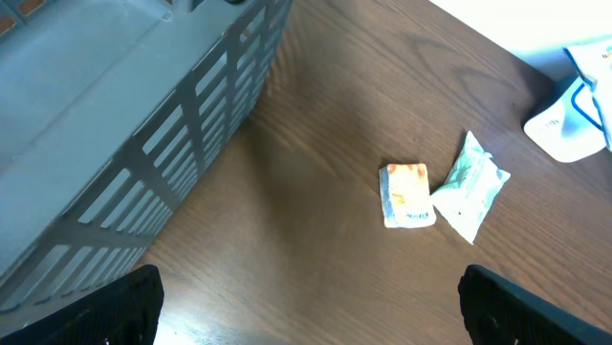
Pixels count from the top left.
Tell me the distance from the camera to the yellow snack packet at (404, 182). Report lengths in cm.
Approximately 36.9 centimetres.

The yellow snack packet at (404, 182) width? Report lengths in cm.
About 5.6 centimetres across.

